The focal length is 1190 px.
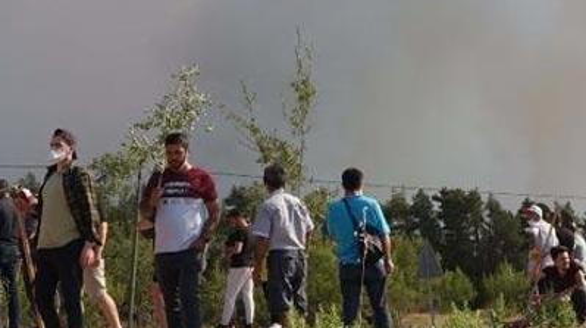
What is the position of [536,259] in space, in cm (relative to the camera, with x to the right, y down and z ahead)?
(297, 116, 1440)

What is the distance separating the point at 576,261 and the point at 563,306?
2125 mm

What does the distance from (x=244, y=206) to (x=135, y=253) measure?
459 cm

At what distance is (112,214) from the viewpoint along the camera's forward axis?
31083 millimetres

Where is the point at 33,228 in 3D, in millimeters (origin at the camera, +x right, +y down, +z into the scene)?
(-3073, 766, 14163)

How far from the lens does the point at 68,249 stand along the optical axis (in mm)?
9087

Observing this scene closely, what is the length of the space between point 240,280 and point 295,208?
417cm

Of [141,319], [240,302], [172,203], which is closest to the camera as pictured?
[172,203]

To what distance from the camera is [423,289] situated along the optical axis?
169ft

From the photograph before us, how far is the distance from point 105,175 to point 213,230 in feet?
38.9

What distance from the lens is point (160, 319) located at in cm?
1199

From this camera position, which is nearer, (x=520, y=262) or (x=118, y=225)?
(x=118, y=225)

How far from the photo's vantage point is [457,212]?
78712mm

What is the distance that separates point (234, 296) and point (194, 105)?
6.47 metres

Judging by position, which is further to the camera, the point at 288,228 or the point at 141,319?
the point at 141,319

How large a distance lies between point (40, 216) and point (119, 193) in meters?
12.0

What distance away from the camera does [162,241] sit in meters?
9.19

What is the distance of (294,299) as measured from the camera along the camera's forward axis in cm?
1175

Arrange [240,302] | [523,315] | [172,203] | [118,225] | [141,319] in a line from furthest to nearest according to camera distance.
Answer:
[118,225], [141,319], [240,302], [523,315], [172,203]

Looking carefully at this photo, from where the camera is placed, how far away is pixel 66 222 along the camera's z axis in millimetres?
9083

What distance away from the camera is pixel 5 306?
14.7 m

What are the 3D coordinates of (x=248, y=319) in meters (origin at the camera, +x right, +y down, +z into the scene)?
(-0.56, 1.98, 15.12)
